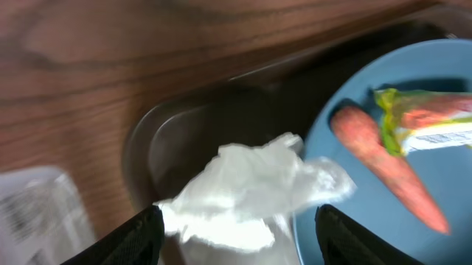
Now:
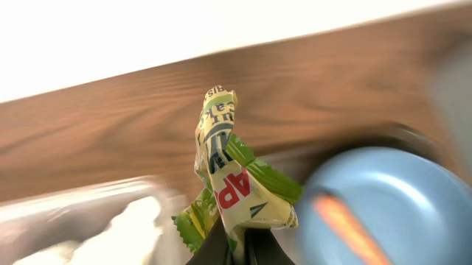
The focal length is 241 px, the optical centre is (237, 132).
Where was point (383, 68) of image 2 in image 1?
out of view
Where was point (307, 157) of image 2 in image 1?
[312, 74]
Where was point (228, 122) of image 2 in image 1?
moved
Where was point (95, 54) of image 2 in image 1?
out of view
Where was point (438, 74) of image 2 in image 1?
out of view
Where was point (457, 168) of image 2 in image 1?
out of view
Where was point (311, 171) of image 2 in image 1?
[320, 98]
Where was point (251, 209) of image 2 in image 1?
moved
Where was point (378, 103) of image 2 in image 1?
out of view
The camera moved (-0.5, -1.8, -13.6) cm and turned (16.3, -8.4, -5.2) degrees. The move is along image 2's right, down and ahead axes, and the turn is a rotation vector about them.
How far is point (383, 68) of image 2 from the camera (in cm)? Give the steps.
In image 1: out of view, so can't triangulate
Depth by eye: about 34.6 cm
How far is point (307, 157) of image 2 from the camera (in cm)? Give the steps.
In image 1: (312, 74)
Lens distortion: small
Without the rotation = (312, 74) rotated by (-16.3, 8.4, 5.2) degrees = (353, 151)
Shift in x = 353 - 307 = 46 px
Pixels from centre = 353 - 237 = 116 px
Depth = (focal length * move right - pixels from centre * move ahead) / shift = (241 * (-0.5) - 116 * (-13.6)) / 46 = (-120.5 - (-1577.6)) / 46 = 1457.1 / 46 = 31.7 cm
